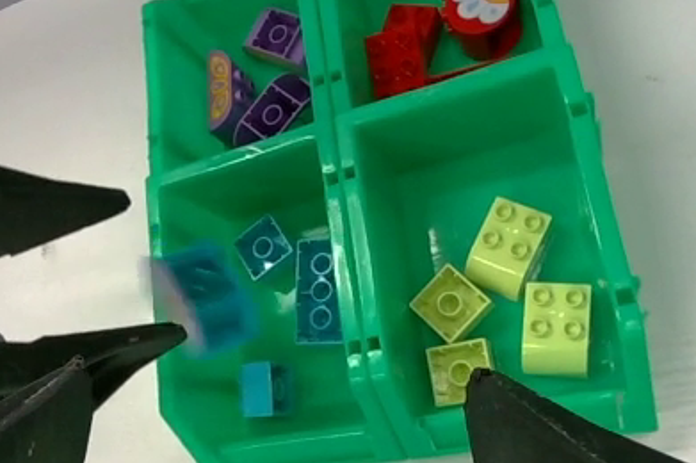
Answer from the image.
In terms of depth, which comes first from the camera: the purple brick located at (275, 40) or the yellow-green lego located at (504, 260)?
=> The yellow-green lego is closer to the camera.
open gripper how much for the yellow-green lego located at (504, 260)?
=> 3.4 cm wide.
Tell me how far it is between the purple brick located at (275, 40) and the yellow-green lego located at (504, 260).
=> ~22.5 cm
